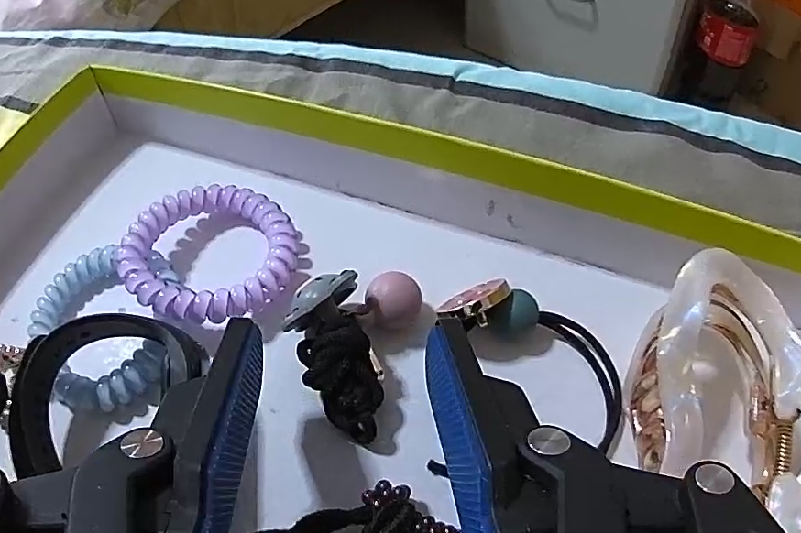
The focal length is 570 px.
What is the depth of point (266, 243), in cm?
17.4
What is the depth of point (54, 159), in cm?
19.5
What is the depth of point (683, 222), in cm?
13.2
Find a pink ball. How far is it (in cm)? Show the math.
Pixel: (391, 297)
Edge pixels: (374, 279), (414, 319)
Size in pixels = √((414 - 374)² + (319 - 279)²) = 57 px
Physical size ≈ 1.5 cm
Distance = focal length · physical size / size in pixels = 570 · 1.5 / 57 = 15.0 cm
